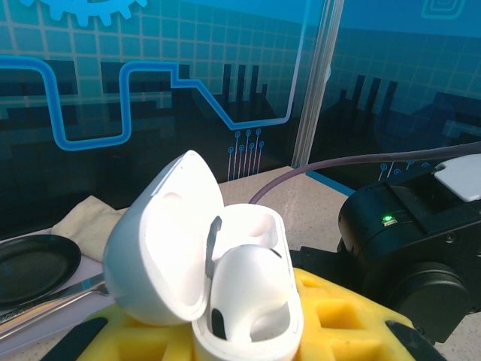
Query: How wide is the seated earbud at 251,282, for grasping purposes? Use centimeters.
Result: 1.6 centimeters
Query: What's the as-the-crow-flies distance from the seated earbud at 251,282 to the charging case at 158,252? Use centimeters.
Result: 1.9 centimeters
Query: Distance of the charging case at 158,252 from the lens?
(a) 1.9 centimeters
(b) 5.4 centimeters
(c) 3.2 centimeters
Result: b
